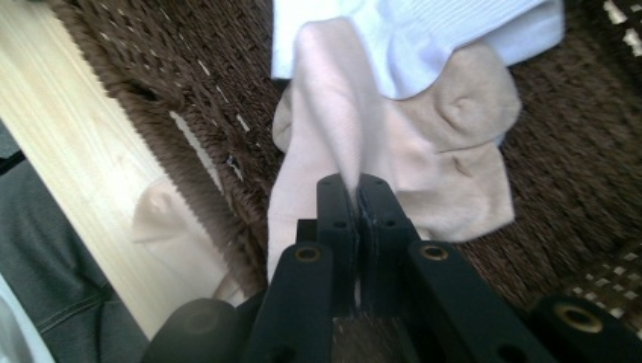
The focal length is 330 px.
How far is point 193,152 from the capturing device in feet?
0.528

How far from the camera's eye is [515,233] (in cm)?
22.4

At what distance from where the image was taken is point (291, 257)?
0.230 feet

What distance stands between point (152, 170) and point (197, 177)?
136 mm

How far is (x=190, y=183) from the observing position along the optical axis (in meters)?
0.145

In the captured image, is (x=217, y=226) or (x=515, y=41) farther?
(x=515, y=41)

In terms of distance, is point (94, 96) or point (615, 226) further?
point (94, 96)

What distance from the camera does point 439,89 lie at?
7.99 inches

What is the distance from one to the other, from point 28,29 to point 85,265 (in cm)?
25.4

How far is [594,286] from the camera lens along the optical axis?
195 millimetres

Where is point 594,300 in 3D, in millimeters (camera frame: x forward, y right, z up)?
(186, 156, -68)

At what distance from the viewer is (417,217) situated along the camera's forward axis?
0.191 metres

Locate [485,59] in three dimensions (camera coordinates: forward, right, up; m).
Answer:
(0.200, 0.101, 0.074)

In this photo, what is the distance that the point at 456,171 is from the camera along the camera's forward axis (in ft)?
0.686

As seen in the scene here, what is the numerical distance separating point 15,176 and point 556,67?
53.5cm

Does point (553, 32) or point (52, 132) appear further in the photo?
point (52, 132)

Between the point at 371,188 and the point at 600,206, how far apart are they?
0.204 meters

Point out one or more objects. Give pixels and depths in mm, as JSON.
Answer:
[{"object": "white sock", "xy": [424, 37], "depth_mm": 207}, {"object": "basket wall", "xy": [206, 192], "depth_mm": 154}]
